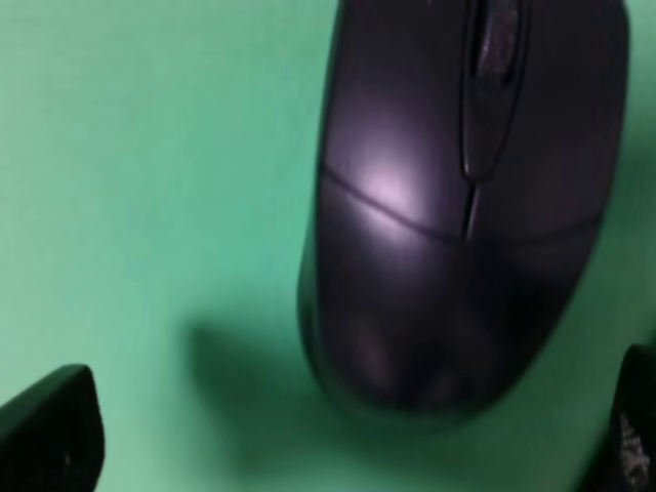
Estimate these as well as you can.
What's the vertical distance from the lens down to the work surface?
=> Approx. 14.6 cm
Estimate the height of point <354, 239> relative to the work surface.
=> Approx. 3.7 cm
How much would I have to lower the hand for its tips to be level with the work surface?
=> Approx. 3.2 cm
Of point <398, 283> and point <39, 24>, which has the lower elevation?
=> Point <39, 24>
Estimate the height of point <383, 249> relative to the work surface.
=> Approx. 3.9 cm
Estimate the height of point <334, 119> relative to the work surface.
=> Approx. 3.2 cm
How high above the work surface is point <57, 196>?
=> Approx. 0.0 cm
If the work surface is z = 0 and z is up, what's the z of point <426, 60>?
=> Approx. 3.5 cm
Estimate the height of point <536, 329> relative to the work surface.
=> Approx. 3.7 cm
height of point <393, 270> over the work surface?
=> Approx. 3.9 cm
